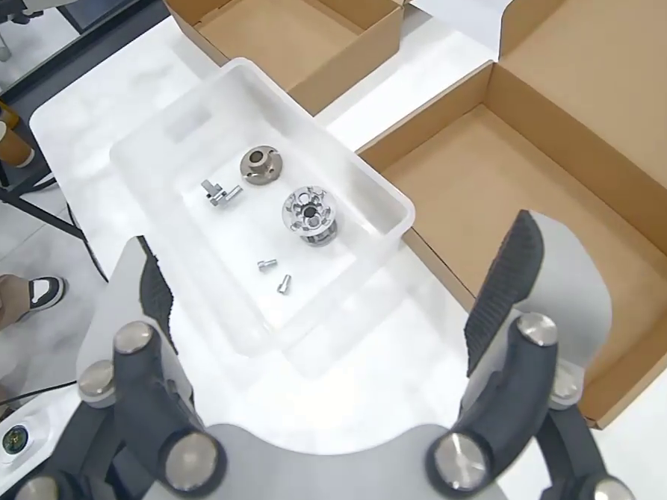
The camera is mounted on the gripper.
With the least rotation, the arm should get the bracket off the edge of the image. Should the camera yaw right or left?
right
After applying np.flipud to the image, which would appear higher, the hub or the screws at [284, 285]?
the screws
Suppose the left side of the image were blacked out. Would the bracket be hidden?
yes
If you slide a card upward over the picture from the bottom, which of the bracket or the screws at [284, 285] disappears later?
the bracket
